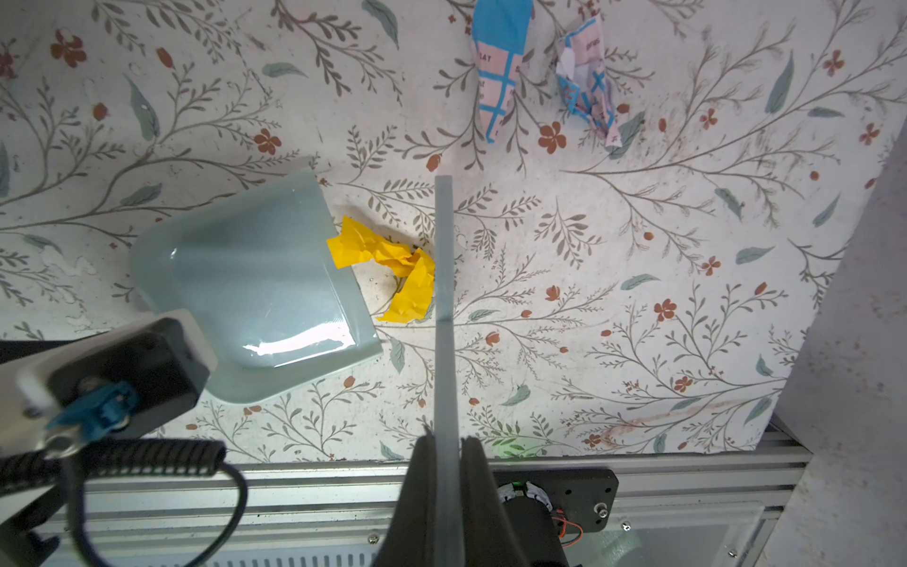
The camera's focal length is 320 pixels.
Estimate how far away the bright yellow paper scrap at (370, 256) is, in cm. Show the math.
True size ≈ 5.4 cm
Opposite edges: (333, 238), (408, 275)
Apparent size = √((408 − 333)² + (275 − 238)²) = 84 px
Distance from the camera = focal length × true size ÷ apparent size = 320 × 5.4 ÷ 84 = 20.6 cm
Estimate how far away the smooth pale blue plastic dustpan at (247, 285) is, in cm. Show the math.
True size ≈ 12.9 cm
Opposite edges: (215, 202), (287, 390)
Apparent size = √((287 − 215)² + (390 − 202)²) = 201 px
Distance from the camera = focal length × true size ÷ apparent size = 320 × 12.9 ÷ 201 = 20.5 cm
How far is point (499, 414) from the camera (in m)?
0.275
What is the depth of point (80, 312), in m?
0.215
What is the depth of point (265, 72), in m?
0.184
